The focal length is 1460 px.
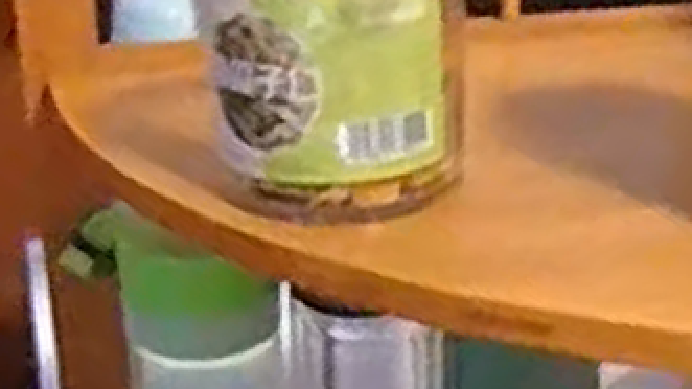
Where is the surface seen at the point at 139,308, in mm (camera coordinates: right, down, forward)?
(-89, 49, 625)

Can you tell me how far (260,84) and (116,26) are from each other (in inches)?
8.36

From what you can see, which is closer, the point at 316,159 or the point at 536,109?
the point at 316,159

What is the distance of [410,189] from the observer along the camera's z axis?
44.9cm

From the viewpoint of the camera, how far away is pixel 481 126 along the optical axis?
0.58 m

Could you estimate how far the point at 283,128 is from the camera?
1.434 ft

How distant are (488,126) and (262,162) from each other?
6.19 inches

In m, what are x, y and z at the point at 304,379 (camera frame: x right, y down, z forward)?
(-0.019, 0.082, 0.646)

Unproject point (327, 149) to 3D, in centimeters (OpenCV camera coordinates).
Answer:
(-0.6, -1.3, 43.5)

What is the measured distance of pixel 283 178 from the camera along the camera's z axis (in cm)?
44.4

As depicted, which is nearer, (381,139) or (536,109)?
(381,139)

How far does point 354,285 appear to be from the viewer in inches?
16.69

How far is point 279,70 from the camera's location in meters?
0.43

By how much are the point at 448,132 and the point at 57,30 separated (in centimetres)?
22.9

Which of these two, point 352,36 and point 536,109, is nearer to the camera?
point 352,36

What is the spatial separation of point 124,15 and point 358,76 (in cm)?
23.0

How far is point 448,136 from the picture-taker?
450 millimetres

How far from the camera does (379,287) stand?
1.380 feet

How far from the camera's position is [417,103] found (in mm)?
435

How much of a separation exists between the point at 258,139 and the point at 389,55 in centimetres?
4.8

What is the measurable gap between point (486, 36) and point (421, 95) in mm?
186
